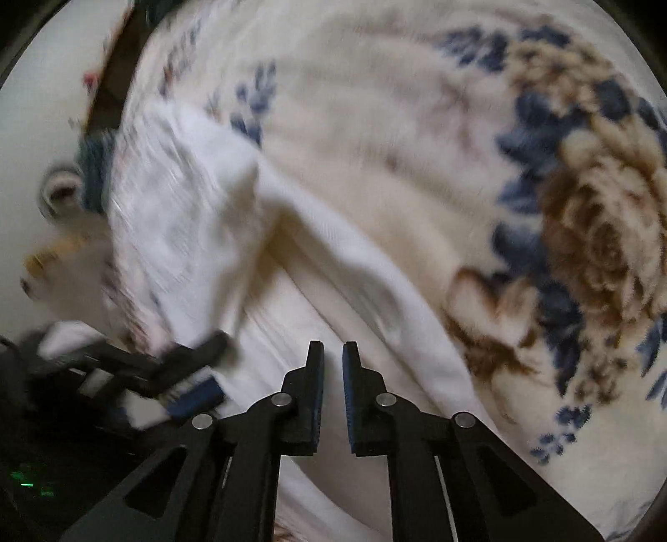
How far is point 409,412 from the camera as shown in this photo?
0.066 metres

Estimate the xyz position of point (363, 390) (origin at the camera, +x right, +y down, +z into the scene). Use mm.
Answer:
(11, 38, 82)

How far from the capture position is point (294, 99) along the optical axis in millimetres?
97

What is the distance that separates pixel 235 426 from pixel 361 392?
0.043 meters

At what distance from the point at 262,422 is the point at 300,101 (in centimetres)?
12.7

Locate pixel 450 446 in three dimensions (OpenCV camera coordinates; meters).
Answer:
(0.033, 0.047, 0.055)

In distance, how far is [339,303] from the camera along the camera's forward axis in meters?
0.112

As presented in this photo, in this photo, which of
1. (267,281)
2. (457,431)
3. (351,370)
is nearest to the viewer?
(457,431)

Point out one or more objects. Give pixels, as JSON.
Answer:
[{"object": "pants", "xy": [342, 267]}]

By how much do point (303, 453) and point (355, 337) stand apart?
0.056 metres

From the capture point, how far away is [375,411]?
0.071 meters

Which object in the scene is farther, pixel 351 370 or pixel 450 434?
pixel 351 370

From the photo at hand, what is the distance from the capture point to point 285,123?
0.341 feet

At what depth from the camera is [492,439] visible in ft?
0.165

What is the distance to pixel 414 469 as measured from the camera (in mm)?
45

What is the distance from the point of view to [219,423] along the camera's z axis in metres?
0.063

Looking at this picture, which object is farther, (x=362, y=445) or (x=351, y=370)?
(x=351, y=370)
